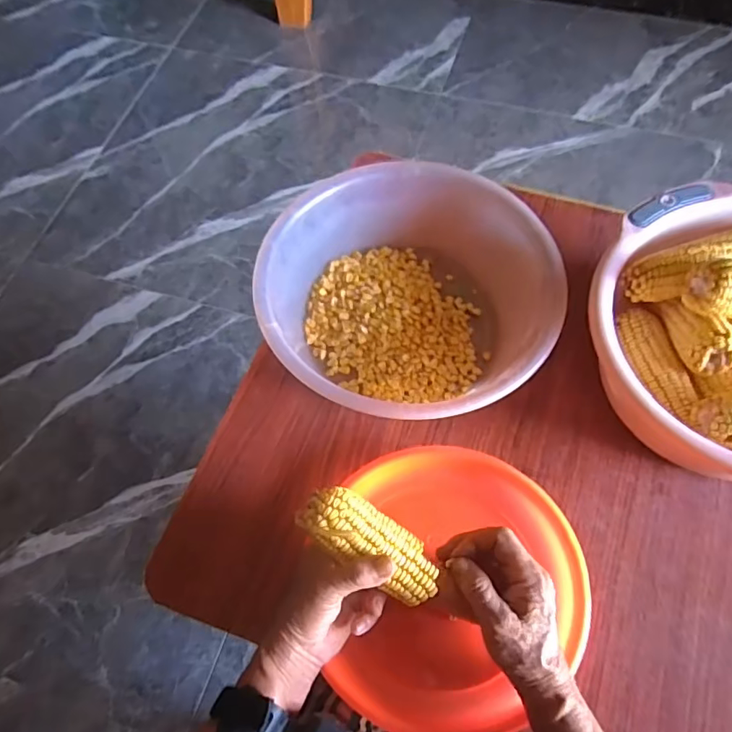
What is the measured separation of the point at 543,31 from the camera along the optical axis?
5.366 ft

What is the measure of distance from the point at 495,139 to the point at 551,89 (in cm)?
27.4

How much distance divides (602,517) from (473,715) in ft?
0.700

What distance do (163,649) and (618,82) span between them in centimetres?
176.6

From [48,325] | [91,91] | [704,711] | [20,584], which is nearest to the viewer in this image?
[704,711]

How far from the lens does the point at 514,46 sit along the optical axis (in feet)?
5.259

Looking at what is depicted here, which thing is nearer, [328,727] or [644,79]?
[328,727]

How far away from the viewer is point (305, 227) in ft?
1.841

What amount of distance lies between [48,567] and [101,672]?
0.696 feet

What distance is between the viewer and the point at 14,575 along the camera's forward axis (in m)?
0.863

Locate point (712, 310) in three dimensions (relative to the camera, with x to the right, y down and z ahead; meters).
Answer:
(0.292, -0.041, 0.453)

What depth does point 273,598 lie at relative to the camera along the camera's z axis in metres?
0.433

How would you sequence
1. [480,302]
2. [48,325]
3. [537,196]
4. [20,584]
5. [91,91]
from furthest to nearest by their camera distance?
[91,91] → [48,325] → [20,584] → [537,196] → [480,302]

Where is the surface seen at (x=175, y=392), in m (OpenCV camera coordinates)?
(-0.395, 0.066, 1.070)

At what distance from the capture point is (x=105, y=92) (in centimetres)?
148.1

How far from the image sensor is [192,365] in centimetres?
109.8

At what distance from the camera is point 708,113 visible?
1.496 meters

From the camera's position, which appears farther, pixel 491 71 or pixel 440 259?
pixel 491 71

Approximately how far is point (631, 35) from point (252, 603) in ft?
6.132

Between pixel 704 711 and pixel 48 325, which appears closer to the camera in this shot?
pixel 704 711

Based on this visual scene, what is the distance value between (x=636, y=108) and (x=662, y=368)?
1.284 metres

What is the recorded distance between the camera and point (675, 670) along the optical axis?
1.316 feet

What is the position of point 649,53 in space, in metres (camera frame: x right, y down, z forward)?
(0.788, -0.843, 1.603)
